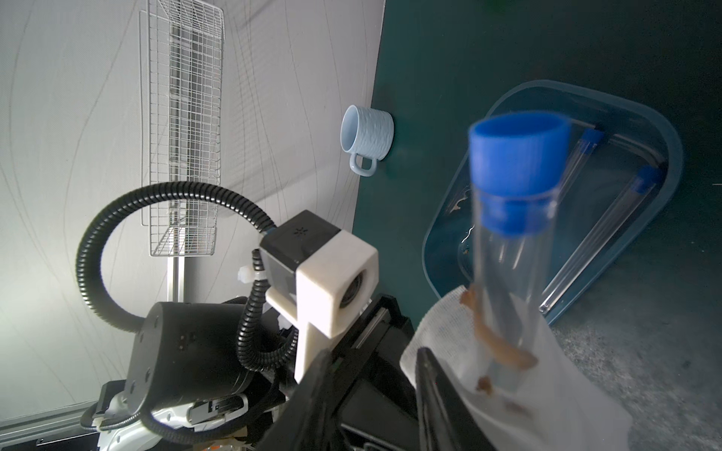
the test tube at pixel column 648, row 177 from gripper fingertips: 27 cm
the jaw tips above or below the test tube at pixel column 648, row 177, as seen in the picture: below
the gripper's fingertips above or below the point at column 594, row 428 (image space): above
